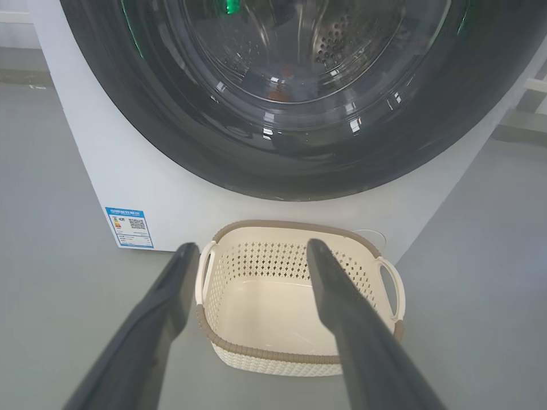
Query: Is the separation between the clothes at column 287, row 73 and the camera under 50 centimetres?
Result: yes
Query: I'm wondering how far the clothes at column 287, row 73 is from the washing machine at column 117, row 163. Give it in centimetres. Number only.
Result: 27.0
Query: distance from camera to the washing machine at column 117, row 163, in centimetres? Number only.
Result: 39.0
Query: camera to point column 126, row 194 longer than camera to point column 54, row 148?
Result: no
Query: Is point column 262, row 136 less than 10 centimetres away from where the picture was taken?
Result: no
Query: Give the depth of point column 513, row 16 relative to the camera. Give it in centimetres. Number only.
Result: 24.3
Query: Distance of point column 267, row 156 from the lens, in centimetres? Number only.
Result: 35.8
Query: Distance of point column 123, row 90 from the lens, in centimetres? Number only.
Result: 28.8
